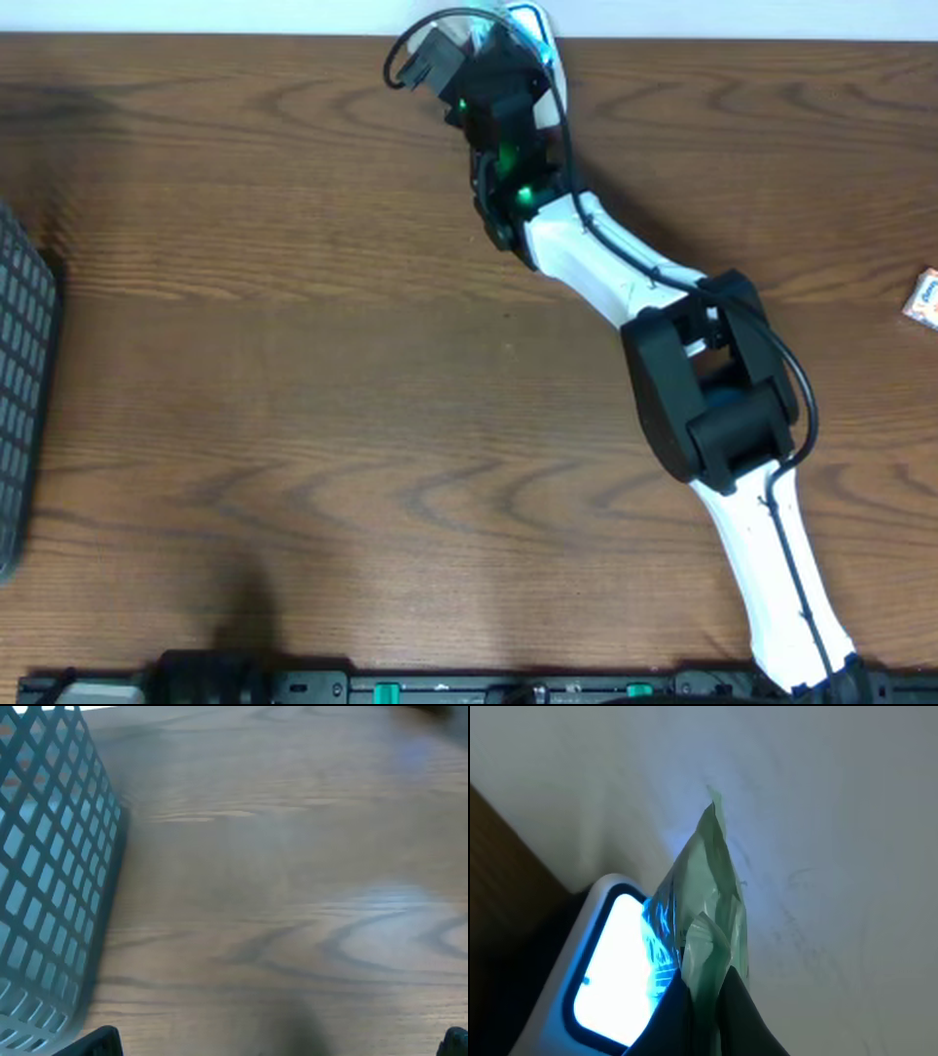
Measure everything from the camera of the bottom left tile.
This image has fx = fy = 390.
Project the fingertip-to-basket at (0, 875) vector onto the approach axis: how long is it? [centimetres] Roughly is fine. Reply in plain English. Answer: The forward offset of the basket at (0, 875) from the gripper's fingertips along the approach axis is 19 cm.
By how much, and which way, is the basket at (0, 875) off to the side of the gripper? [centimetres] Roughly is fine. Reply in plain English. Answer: Measured left/right from the fingertips, the basket at (0, 875) sits 20 cm to the left.
